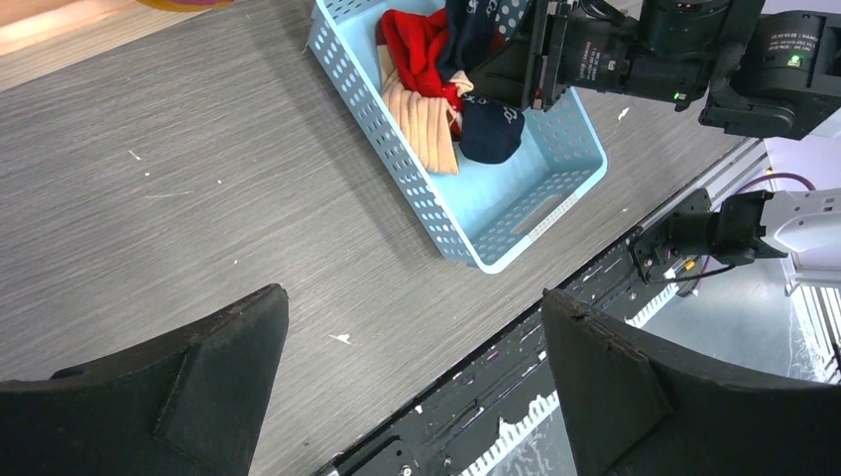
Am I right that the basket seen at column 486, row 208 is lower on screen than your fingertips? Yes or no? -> No.
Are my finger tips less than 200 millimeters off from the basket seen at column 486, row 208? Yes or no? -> No.
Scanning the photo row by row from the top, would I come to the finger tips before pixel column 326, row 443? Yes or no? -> Yes.
